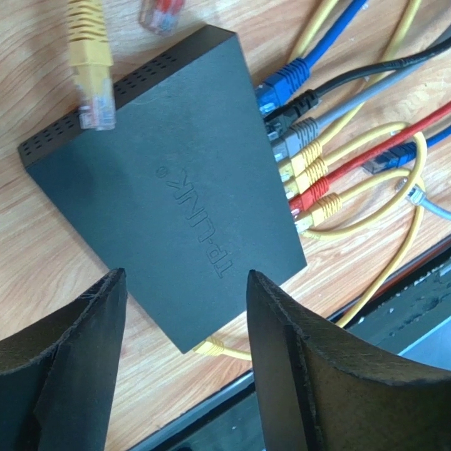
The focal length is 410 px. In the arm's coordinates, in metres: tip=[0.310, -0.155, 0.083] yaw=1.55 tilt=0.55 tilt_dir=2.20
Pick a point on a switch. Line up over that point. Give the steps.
Switch: at (176, 188)
Spot straight below the gripper: (139, 218)
Gap right in the image ≈ 0.020 m
Gap up in the image ≈ 0.010 m
Image right, in the arm's axes = (cos(yaw), sin(yaw)) = (cos(1.55), sin(1.55)) = (0.021, 1.000)
Image up, in the arm's axes = (-sin(yaw), cos(yaw)) = (-1.000, 0.021)
Move = gap right × image right + gap up × image up = 0.020 × (0.021, 1.000) + 0.010 × (-1.000, 0.021) = (-0.010, 0.020) m
Goal = tip + move = (0.310, -0.155) + (-0.010, 0.020) = (0.300, -0.135) m
Distance to move = √((-0.010)² + 0.020²) = 0.022 m
Lined up before moving (within 0.02 m)? 0.022 ≥ 0.02, so no
